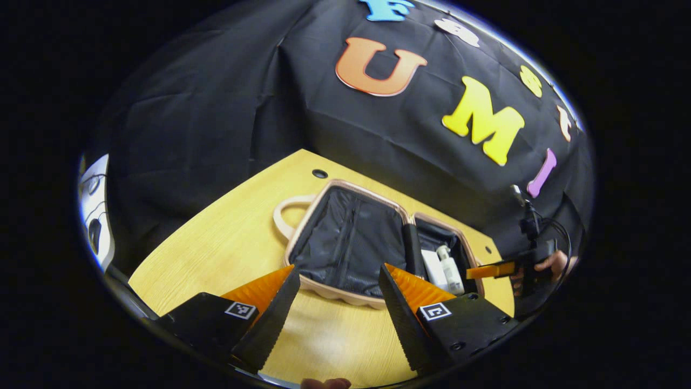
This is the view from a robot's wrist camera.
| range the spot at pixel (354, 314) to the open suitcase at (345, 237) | 150 mm |
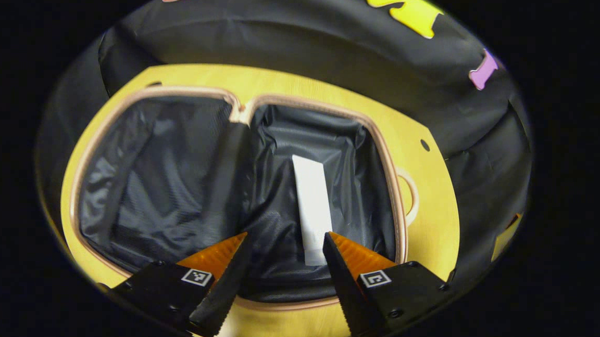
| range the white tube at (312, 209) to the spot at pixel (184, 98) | 262 mm |
